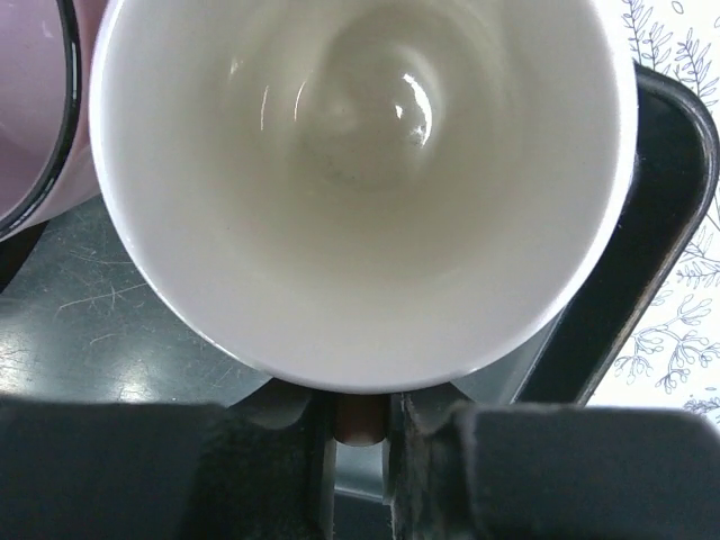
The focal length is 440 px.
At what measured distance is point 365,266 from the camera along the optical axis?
0.101 meters

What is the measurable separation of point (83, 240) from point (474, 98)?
0.158 m

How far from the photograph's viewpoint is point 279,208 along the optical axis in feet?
0.360

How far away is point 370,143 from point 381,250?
0.048 m

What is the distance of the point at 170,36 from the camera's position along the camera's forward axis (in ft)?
0.252

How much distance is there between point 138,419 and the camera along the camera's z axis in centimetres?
3.4

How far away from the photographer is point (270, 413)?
0.072 meters

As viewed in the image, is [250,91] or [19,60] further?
[19,60]

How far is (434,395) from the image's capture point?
8.3 cm

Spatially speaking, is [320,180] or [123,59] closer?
[123,59]

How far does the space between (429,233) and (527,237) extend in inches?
1.10

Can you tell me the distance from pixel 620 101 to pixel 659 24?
0.127 meters

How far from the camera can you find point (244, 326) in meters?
0.080

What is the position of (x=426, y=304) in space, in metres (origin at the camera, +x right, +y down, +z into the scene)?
(0.012, 0.006, 0.087)

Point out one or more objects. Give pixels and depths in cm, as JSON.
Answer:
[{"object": "mauve cup", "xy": [28, 101], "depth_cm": 14.3}, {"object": "black tray", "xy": [91, 315], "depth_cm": 18.9}]

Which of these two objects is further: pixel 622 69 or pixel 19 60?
pixel 19 60

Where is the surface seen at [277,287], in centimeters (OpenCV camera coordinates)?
(-1.8, 0.2, 8.9)

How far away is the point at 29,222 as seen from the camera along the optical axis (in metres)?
0.088
